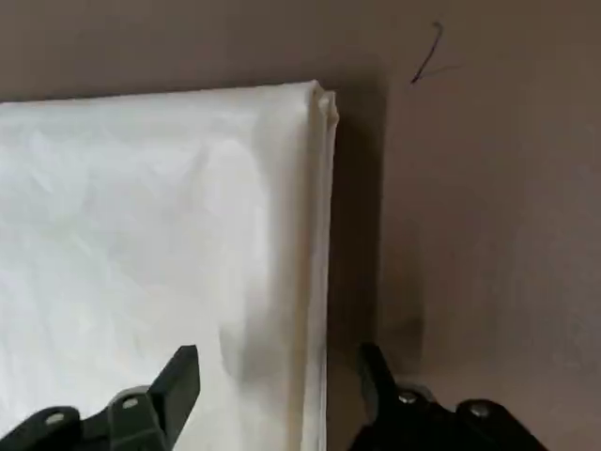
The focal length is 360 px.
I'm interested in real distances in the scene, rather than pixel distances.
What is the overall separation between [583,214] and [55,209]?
22.3 cm

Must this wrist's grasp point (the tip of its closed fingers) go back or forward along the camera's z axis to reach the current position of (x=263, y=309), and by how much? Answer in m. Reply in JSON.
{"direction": "back", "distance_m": 0.018}

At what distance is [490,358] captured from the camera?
13.3 cm

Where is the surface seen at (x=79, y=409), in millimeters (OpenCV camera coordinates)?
(-130, 106, 210)

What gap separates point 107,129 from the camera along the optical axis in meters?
0.15

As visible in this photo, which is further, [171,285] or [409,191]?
[171,285]

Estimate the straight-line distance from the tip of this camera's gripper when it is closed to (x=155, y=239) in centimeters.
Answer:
7.3

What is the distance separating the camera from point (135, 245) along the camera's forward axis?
162mm

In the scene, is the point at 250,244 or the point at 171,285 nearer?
the point at 250,244

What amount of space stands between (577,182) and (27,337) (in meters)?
0.28

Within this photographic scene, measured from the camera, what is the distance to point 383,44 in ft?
0.41

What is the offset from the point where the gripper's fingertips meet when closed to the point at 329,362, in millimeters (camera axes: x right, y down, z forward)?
(20, 4, 2)

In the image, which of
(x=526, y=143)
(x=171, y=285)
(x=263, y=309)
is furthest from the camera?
(x=171, y=285)

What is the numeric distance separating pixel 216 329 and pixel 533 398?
12.4 cm

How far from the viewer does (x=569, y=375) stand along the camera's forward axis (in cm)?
12.4

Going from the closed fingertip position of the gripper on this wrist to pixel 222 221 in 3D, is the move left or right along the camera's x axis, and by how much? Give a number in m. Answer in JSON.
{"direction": "left", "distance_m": 0.021}

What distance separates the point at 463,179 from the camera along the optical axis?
12.4 centimetres

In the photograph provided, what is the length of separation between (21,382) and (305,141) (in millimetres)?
244

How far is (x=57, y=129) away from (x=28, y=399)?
176mm

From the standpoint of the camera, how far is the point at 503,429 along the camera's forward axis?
8.8 centimetres

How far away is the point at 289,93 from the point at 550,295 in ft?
0.36

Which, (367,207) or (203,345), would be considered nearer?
(367,207)

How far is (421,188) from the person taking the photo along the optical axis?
0.426 ft

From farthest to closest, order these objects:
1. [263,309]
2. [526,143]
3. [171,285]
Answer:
[171,285] > [263,309] > [526,143]

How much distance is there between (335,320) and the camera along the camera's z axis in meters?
0.15

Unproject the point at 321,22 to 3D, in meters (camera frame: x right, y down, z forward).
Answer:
(0.007, -0.074, 0.131)

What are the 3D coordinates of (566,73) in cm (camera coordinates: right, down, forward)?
(8.0, -4.6, 10.8)
